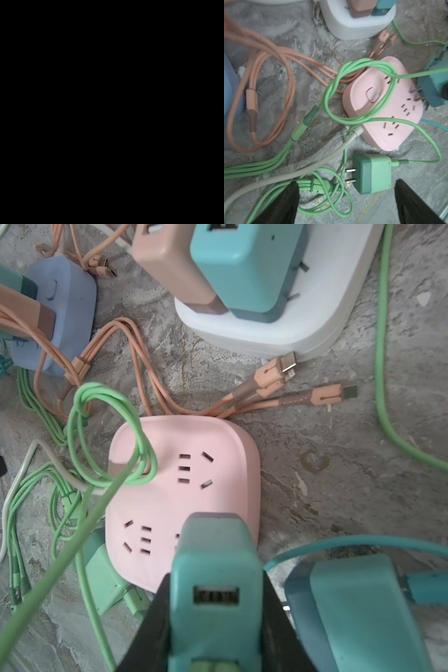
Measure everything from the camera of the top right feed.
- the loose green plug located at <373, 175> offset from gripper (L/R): 35 mm right
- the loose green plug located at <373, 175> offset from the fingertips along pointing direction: 46 mm
